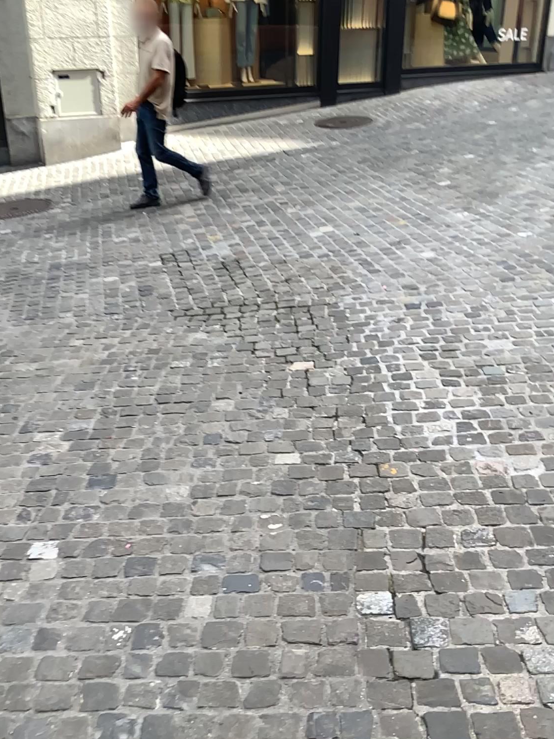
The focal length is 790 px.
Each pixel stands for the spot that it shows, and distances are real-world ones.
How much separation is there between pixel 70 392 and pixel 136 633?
1.83m

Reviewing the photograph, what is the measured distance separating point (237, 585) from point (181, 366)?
180 cm

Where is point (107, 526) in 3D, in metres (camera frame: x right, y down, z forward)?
(-0.57, 0.53, 2.65)

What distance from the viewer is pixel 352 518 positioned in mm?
2589

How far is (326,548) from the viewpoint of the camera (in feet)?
8.02

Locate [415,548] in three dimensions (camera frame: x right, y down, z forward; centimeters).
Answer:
(42, 55, 242)

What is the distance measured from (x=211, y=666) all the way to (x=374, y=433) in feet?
4.45

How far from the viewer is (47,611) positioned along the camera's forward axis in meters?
2.24

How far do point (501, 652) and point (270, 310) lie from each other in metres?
2.92

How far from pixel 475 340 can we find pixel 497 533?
164cm

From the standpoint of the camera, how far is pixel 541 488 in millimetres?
2664

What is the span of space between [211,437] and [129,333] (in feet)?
4.90

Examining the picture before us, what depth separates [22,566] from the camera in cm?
245

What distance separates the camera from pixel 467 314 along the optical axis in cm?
427

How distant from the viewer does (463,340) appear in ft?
12.9

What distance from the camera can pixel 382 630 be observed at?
209 centimetres

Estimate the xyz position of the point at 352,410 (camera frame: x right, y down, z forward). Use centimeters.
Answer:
(32, 17, 332)

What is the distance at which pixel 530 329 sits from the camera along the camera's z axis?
3.99 m
